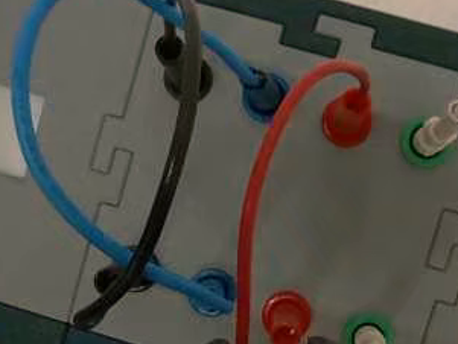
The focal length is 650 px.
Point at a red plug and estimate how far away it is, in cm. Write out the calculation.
Pixel: (347, 113)
Edge pixels: (347, 90), (347, 146)
Size in the image = 146 - 90 = 56 px
Actual size ~ 1.6 cm
Distance from the camera = focal length * actual size / size in the image = 650 * 1.6 / 56 = 18.6 cm
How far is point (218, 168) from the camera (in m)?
0.185
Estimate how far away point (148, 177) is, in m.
0.187
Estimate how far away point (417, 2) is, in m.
0.262
